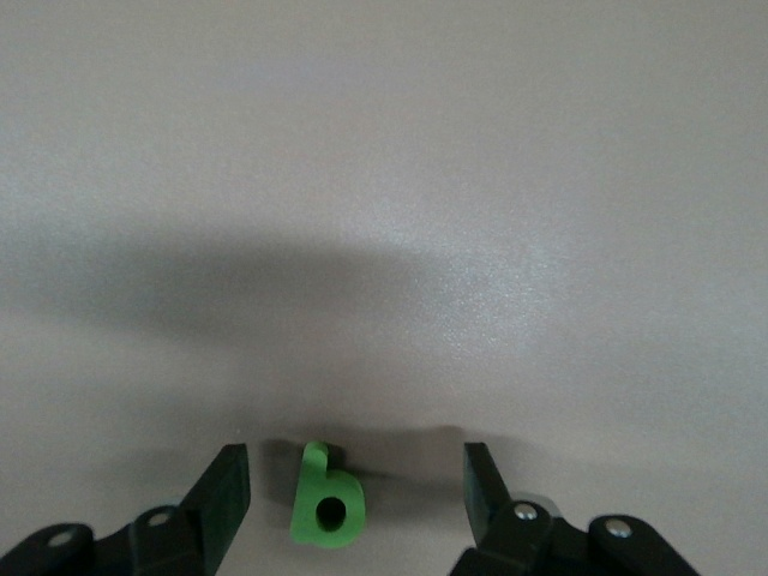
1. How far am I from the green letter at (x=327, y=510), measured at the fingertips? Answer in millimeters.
The green letter at (x=327, y=510) is 19 mm away.
